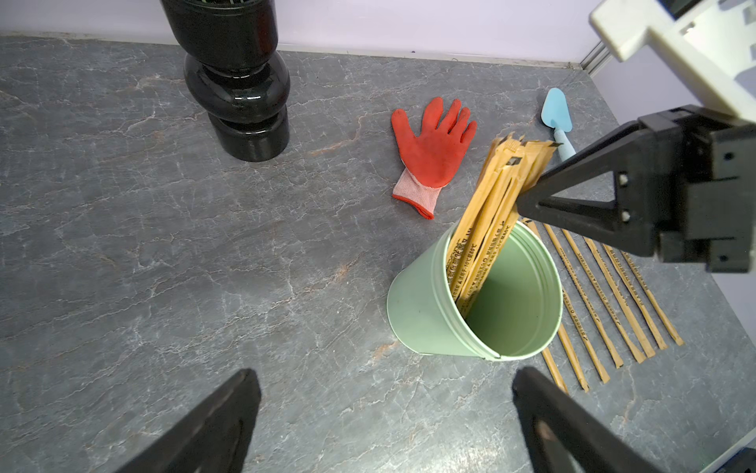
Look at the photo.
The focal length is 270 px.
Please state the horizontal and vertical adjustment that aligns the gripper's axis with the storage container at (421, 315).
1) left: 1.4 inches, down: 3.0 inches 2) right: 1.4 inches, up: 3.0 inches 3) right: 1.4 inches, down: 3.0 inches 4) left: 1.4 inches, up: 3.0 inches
3
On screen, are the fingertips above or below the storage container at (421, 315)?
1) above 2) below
2
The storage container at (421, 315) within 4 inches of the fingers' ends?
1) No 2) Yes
1
